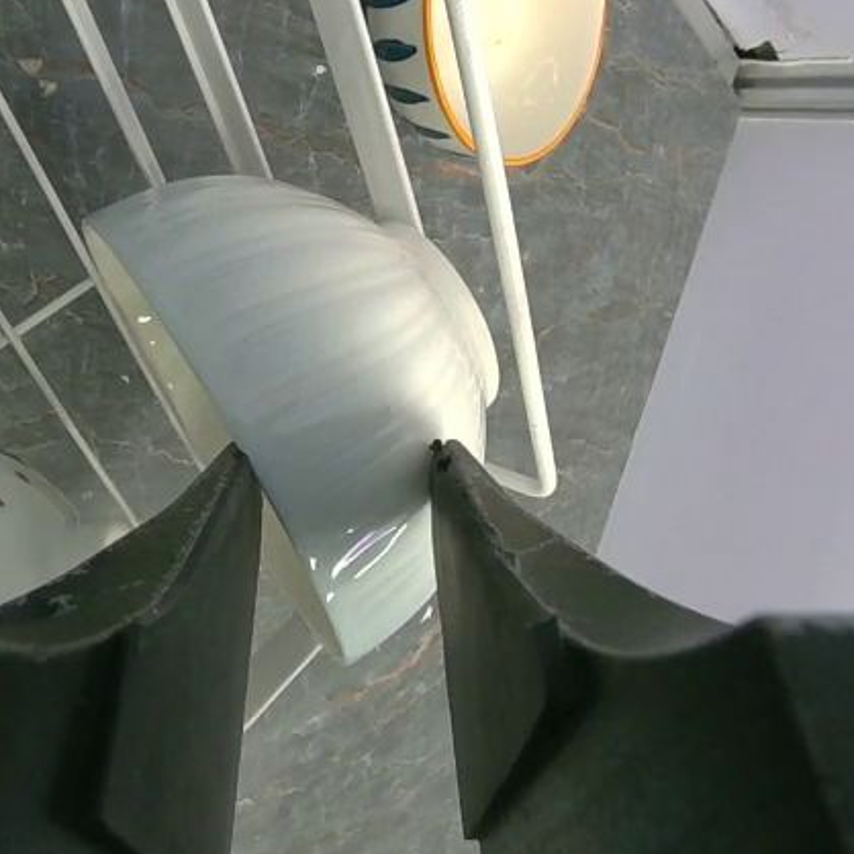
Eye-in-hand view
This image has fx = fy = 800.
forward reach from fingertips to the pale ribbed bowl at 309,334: 14 millimetres
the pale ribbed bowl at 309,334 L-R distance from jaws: left 7 millimetres
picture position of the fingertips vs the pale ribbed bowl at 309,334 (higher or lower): lower
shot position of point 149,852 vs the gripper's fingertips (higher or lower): lower
